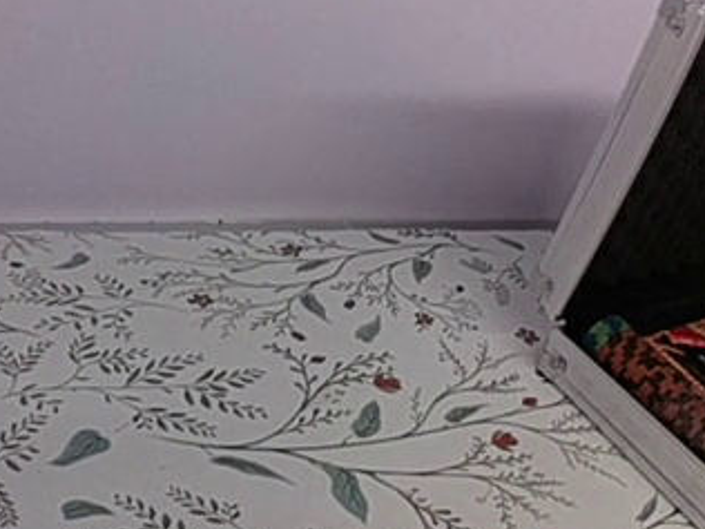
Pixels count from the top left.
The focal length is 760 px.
In three-dimensional space, how far apart are the surface at (76, 501) and the case located at (679, 445), in centimetres? Reply in plain English.
I get 30.2 centimetres.
In three-dimensional space, how far apart are the surface at (364, 349) and the surface at (108, 226), in centimetres? Reply in plain English.
I get 21.1 centimetres.
In three-dimensional space, how far apart are the surface at (155, 418) and the surface at (538, 41), in centimetres? Reply in plain English.
I get 41.3 centimetres.
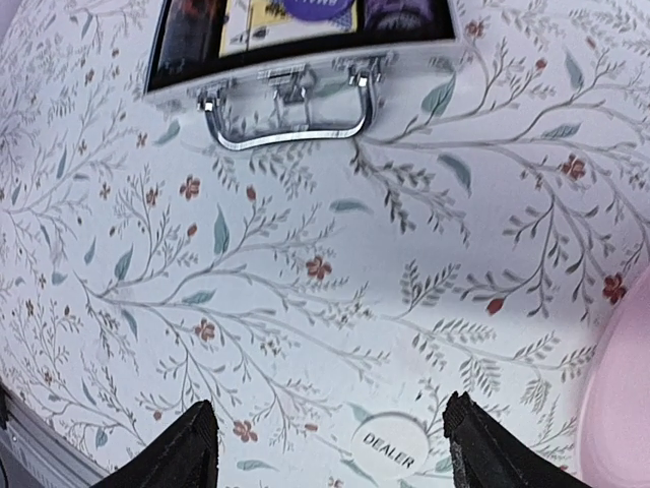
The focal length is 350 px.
In three-dimensional space, how far apart are the dealer button located at (391, 445) and the surface at (600, 97), in centimetres? Reply in plain English.
I get 25.4 centimetres.
In three-dimensional space, how far apart are the surface at (460, 194) and the surface at (531, 471), in centimetres? Reply in plain English.
I get 15.1 centimetres.
In three-dimensional space, how far apart are the surface at (49, 327) and the surface at (280, 340), in centimetres? Reply in plain English.
I get 25.8 centimetres.
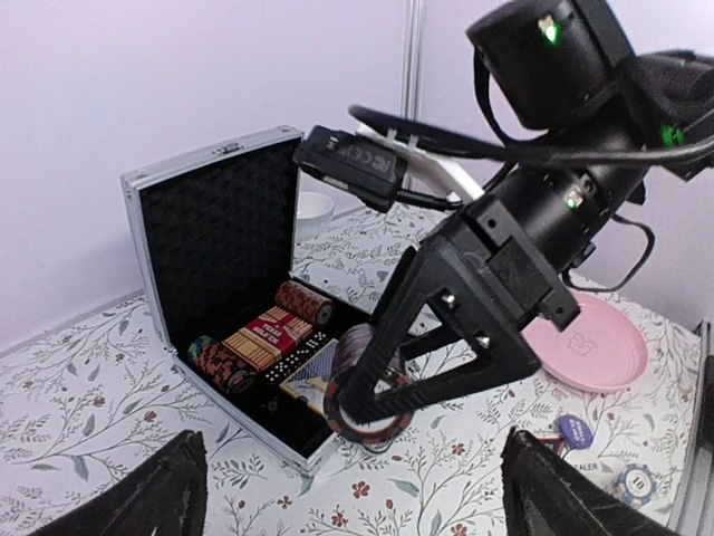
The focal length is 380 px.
In three-dimensional space, how far apart are the surface at (48, 242) and the blue deck located at (311, 374), in centimetres? Reply in plain English.
I get 41.6 centimetres.
In three-dimensional space, how far apart are the surface at (308, 422) and the surface at (649, 482), in centimetres? Reply in plain English.
I get 31.7 centimetres.
In three-dimensional space, how far apart are the red card deck located at (267, 336) and the silver case located at (213, 230), in centimetres? Reply in plain English.
I get 13.7 centimetres.
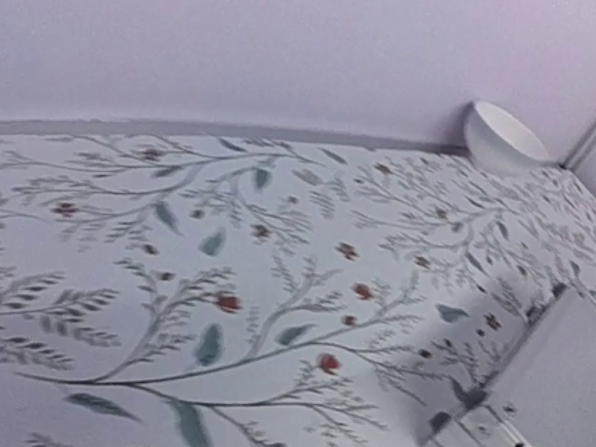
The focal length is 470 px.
In three-dimensional space, how far apart are the surface at (42, 204) and the surface at (384, 442), in centimetres? Reply in plain English.
I get 26.9 centimetres.
In three-dimensional space, how far apart are the surface at (39, 232) and the surface at (189, 46), in centimetres? Reply in plain English.
I get 19.9 centimetres.
In three-dimensional space, how far apart are the surface at (292, 46) and the surface at (107, 154), in centimetres? Reply in plain English.
I get 19.3 centimetres.
